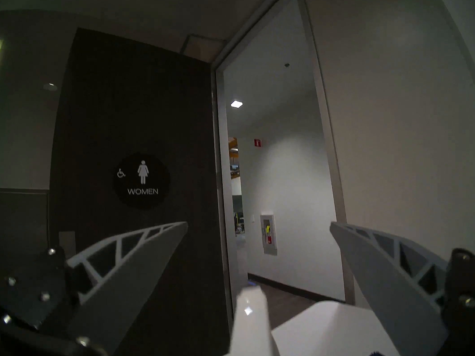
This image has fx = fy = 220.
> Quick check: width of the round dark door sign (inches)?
11.5in.
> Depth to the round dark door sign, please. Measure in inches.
44.7in.
